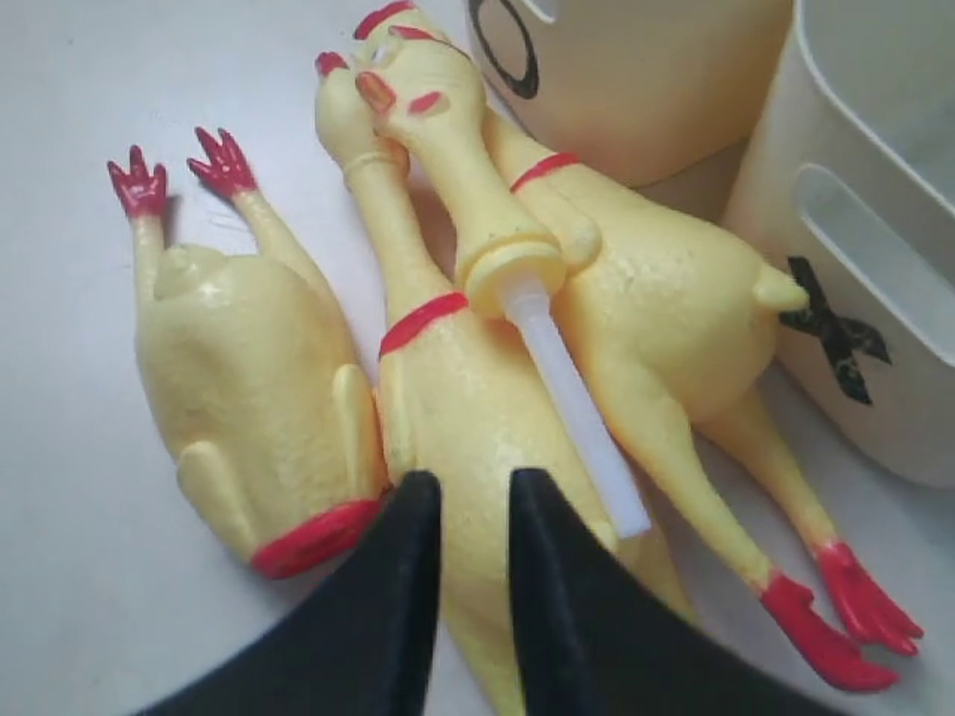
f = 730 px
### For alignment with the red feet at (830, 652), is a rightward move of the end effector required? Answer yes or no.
yes

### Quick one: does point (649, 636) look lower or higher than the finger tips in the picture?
lower

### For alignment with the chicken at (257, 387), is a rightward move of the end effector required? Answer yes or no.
no

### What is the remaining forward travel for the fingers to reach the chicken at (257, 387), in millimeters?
141 mm

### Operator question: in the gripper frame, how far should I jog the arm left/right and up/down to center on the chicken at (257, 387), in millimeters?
left 78 mm / down 40 mm

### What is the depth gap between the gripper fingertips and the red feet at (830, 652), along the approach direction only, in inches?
3.4 in

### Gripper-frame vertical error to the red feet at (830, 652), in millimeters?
down 109 mm

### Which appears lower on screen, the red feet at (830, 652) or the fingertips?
the red feet at (830, 652)

